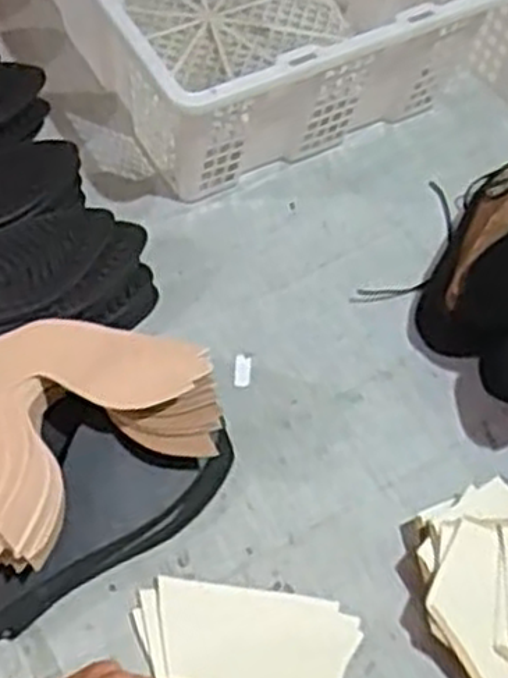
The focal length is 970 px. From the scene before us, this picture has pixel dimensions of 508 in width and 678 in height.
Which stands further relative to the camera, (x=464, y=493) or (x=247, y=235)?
(x=247, y=235)

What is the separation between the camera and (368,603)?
69.5 centimetres

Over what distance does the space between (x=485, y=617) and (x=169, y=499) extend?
22.1 centimetres

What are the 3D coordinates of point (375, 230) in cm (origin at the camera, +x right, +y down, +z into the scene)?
(10.7, -9.7, 86.3)

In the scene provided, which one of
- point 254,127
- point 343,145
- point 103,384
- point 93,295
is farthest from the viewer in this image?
point 343,145

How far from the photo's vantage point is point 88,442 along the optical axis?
2.247 ft

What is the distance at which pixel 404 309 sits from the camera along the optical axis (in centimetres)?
82.1

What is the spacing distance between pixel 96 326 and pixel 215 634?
22.6cm

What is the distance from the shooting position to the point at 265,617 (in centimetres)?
68.3

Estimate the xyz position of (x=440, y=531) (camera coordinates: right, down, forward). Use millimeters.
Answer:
(127, 129, 699)

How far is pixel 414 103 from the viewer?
92.4cm

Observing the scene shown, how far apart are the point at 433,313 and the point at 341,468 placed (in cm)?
15.5

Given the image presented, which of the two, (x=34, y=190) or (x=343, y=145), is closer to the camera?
(x=34, y=190)

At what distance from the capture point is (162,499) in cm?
68.5

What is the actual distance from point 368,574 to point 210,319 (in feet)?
0.744

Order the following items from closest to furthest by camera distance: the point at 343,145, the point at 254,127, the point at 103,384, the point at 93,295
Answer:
1. the point at 103,384
2. the point at 93,295
3. the point at 254,127
4. the point at 343,145

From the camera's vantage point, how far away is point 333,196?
34.84 inches

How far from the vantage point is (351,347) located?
803mm

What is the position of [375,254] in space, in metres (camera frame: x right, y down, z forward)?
(0.105, -0.075, 0.851)

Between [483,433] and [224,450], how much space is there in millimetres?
205

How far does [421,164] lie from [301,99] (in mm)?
158

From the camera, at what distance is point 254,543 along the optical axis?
0.707 m
